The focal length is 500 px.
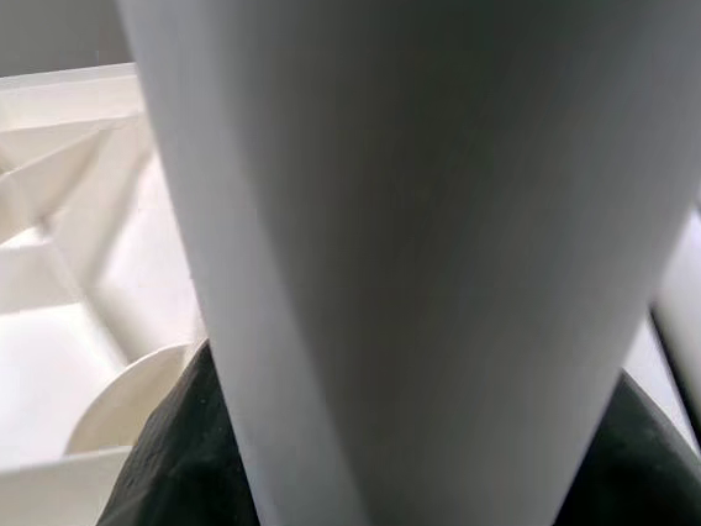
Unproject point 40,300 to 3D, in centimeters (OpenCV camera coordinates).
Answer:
(-13.2, 1.6, 20.6)

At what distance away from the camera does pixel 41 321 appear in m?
0.198

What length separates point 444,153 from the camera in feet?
0.158

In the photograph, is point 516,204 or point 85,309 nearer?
point 516,204

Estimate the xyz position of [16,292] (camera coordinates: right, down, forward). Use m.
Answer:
(-0.142, 0.012, 0.206)

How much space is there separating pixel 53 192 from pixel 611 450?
319mm

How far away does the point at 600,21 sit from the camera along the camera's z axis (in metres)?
0.045

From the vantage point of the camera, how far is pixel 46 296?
0.207 metres

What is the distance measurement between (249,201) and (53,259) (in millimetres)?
209

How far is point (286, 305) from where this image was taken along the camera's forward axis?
2.20 inches

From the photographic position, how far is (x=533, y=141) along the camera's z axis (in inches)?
1.92

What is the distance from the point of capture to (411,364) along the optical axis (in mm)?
57

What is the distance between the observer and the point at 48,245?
23.1cm

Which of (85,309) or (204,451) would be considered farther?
(85,309)

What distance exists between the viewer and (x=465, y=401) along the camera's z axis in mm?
59

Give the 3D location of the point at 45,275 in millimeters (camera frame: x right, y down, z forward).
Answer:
(-134, 6, 213)

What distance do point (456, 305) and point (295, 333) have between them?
1.8cm

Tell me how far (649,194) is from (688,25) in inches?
0.67

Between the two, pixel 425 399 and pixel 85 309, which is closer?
pixel 425 399

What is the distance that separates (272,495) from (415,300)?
3.2 cm

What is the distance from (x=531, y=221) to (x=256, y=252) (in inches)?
1.16
